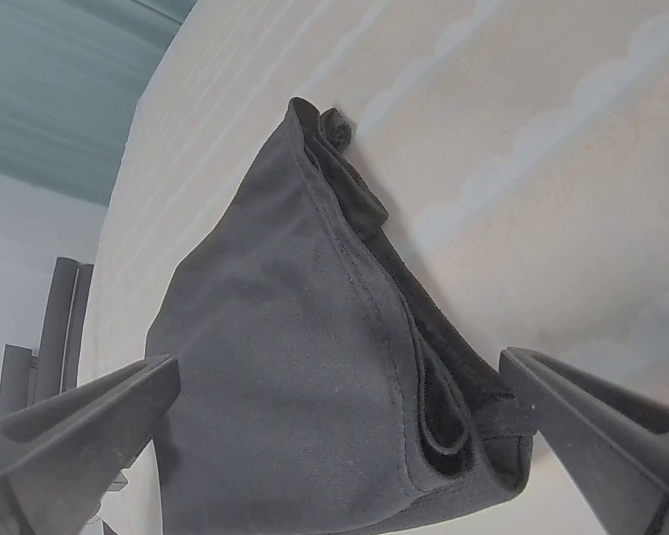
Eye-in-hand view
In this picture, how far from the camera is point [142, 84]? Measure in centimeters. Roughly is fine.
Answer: 146 centimeters.
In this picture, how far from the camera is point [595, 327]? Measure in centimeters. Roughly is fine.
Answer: 9 centimeters.
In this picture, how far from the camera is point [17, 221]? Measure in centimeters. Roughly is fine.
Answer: 180 centimeters.
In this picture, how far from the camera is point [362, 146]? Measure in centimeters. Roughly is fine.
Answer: 18 centimeters.
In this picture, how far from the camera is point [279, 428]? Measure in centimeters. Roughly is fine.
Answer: 18 centimeters.
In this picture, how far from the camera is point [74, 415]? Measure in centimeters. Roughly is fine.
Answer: 6 centimeters.
